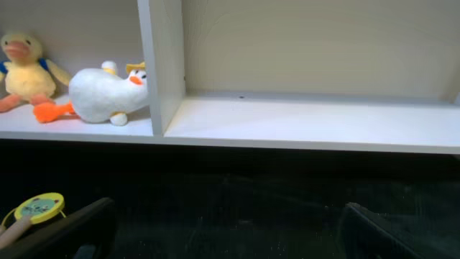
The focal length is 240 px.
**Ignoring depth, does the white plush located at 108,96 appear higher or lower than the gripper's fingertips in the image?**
Higher.

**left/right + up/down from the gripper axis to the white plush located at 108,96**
Left by 16.9 centimeters and down by 3.5 centimeters.

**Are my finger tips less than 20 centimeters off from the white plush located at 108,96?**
No.

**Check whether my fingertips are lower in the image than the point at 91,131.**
Yes.

